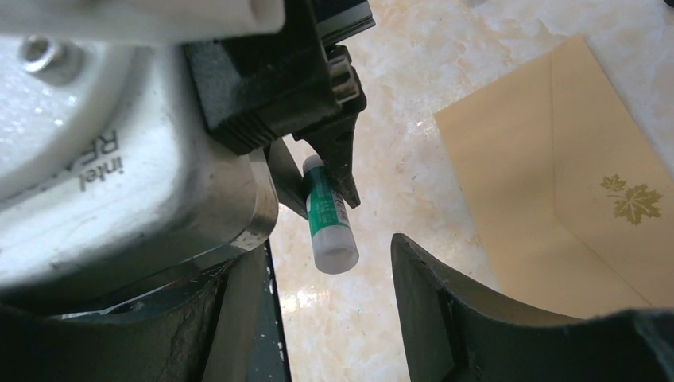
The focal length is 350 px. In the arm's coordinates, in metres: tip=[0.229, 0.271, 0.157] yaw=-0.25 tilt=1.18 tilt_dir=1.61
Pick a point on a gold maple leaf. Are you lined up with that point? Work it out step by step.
Gold maple leaf: at (635, 206)
Spot straight below the gripper: (328, 240)
Offset right in the image ≈ 0.122 m
Offset up in the image ≈ 0.025 m
Image right, in the arm's axes = (cos(yaw), sin(yaw)) = (cos(-0.25), sin(-0.25)) = (0.969, -0.247)
Image up, in the arm's axes = (-sin(yaw), cos(yaw)) = (0.247, 0.969)
Move = offset right × image right + offset up × image up = 0.122 × (0.969, -0.247) + 0.025 × (0.247, 0.969) = (0.124, -0.006) m
Goal = tip + move = (0.229, 0.271) + (0.124, -0.006) = (0.353, 0.265) m
Distance to move = √(0.124² + (-0.006)²) = 0.124 m
Lined up (within 0.02 m)? 0.124 ≥ 0.02, so no
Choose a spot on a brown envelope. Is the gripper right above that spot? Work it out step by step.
Brown envelope: at (567, 185)
Spot straight below the gripper: (328, 240)
Offset right in the image ≈ 0.090 m
Offset up in the image ≈ 0.043 m
Image right, in the arm's axes = (cos(yaw), sin(yaw)) = (cos(-0.25), sin(-0.25)) = (0.969, -0.247)
Image up, in the arm's axes = (-sin(yaw), cos(yaw)) = (0.247, 0.969)
Move = offset right × image right + offset up × image up = 0.090 × (0.969, -0.247) + 0.043 × (0.247, 0.969) = (0.098, 0.019) m
Goal = tip + move = (0.229, 0.271) + (0.098, 0.019) = (0.327, 0.290) m
Distance to move = √(0.098² + 0.019²) = 0.100 m
Lined up (within 0.02 m)? 0.100 ≥ 0.02, so no
